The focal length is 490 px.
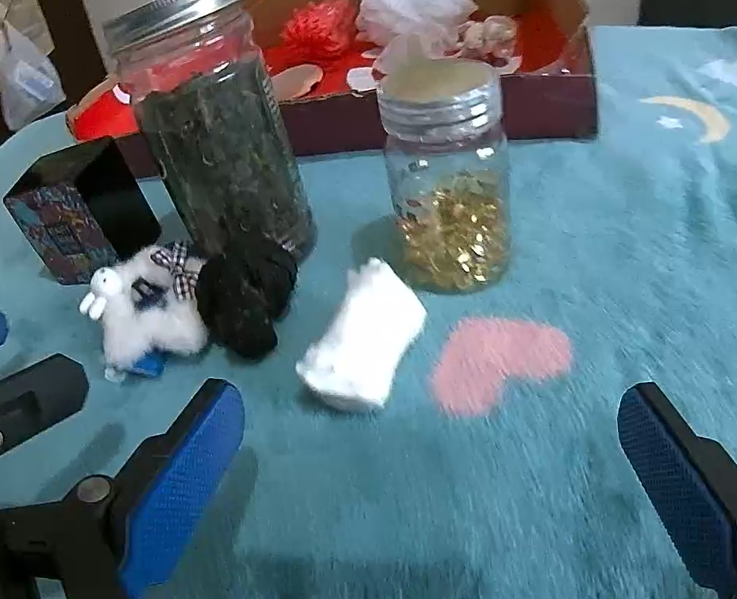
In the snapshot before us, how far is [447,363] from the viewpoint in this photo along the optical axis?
16.2 centimetres

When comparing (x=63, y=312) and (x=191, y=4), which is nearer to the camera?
(x=191, y=4)

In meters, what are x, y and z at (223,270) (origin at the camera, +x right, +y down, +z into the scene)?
(-0.054, -0.010, 0.175)

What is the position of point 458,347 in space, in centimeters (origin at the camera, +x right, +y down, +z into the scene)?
(3.1, 1.7, 16.5)

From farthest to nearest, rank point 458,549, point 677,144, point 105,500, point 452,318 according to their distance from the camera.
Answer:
point 677,144 → point 452,318 → point 458,549 → point 105,500

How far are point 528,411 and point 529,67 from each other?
10.76 inches

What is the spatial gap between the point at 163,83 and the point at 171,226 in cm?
12.9

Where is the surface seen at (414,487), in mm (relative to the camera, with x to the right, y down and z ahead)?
(12, 55, 134)

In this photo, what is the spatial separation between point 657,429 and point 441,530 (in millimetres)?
65

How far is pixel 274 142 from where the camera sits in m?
0.184

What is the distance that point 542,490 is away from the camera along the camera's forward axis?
0.123 meters

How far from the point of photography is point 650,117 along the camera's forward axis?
242 millimetres

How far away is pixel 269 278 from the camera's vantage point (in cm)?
18.0

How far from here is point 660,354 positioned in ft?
0.460

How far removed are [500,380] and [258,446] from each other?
0.082 metres

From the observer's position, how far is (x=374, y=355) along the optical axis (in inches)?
5.97

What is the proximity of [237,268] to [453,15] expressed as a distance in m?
0.309

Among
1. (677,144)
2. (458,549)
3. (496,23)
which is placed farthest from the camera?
(496,23)

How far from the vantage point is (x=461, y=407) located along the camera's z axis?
0.149 meters

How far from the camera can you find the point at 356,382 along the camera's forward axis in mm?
146

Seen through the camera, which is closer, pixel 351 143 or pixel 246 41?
pixel 246 41

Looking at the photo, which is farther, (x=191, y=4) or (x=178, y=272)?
(x=178, y=272)

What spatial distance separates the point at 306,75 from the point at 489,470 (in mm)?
324
